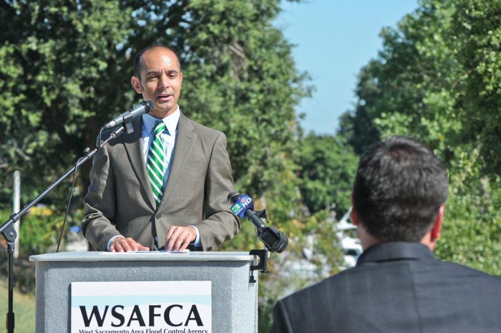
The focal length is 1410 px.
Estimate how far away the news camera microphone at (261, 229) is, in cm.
596.2
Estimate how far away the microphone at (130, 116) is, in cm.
708.5
